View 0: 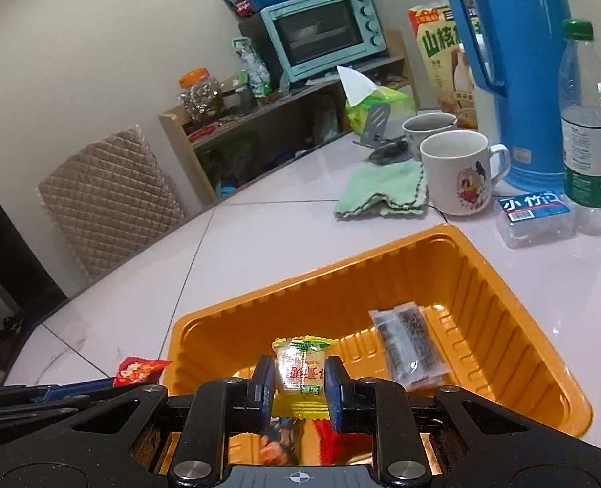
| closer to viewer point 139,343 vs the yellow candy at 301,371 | the yellow candy at 301,371 |
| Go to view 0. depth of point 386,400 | 8 cm |
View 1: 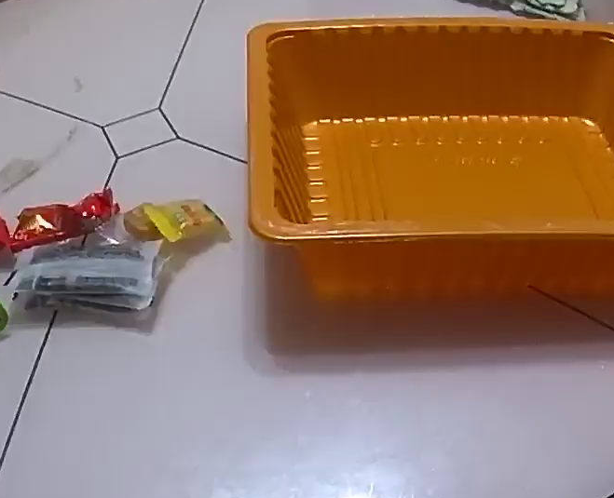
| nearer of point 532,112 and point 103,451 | point 103,451 |
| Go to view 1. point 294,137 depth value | 43 cm |
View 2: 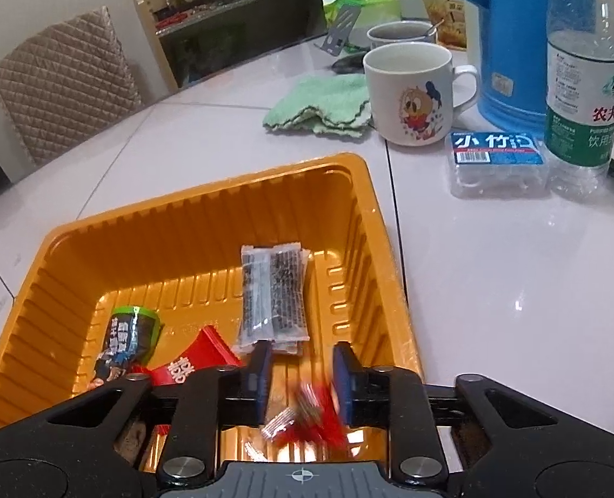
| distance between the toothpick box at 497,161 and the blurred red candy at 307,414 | 24 cm |
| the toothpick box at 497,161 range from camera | 29 cm |
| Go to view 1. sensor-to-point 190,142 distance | 48 cm |
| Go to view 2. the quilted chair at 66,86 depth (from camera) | 100 cm |
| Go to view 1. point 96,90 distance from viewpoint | 54 cm |
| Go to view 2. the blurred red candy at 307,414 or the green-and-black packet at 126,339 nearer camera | the blurred red candy |
